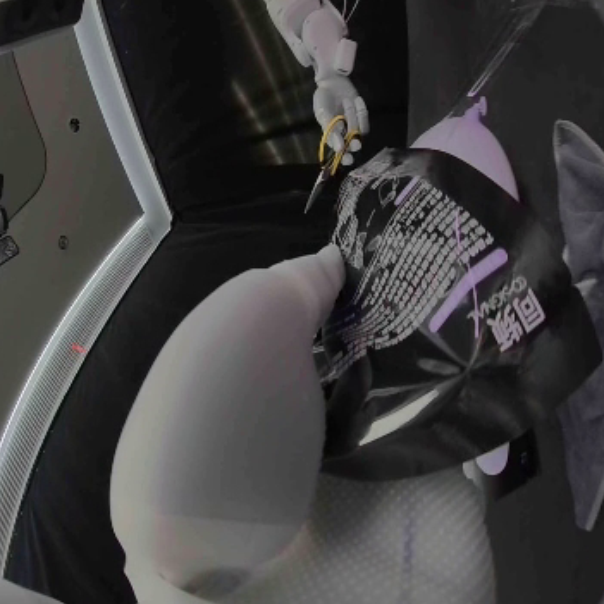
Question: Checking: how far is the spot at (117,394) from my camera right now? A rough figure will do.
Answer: 0.81 m

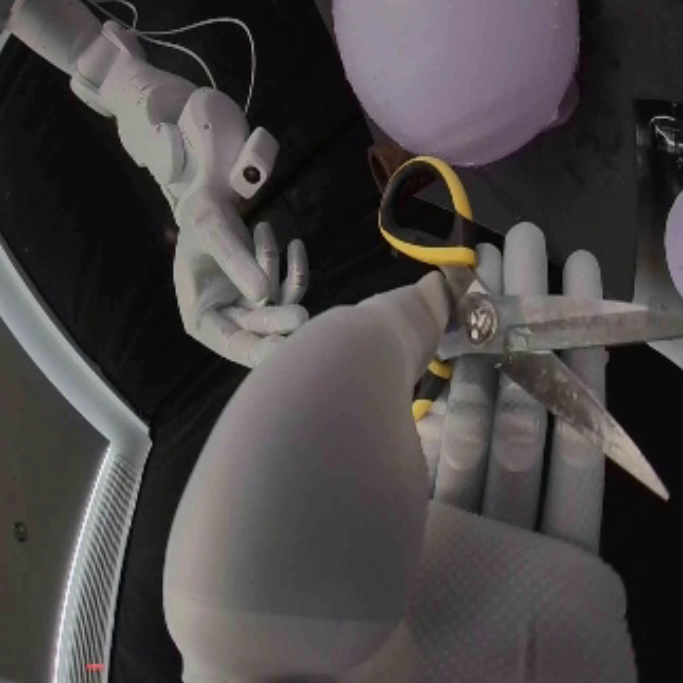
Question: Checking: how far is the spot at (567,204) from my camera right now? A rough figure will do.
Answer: 0.17 m

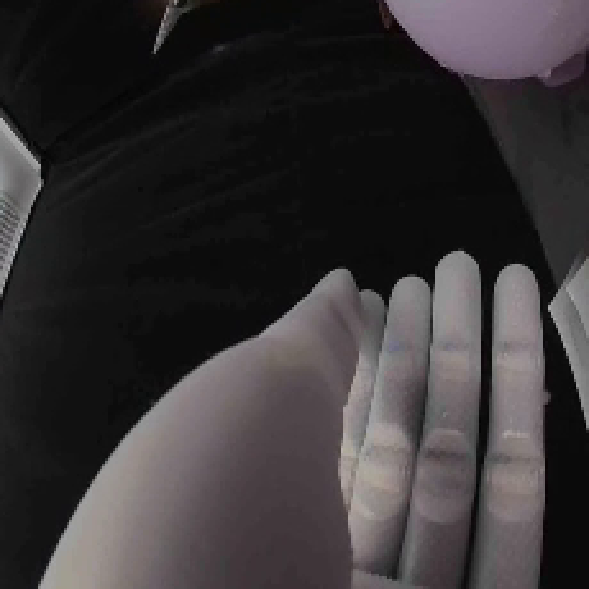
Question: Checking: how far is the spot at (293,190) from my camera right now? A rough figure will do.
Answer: 0.86 m

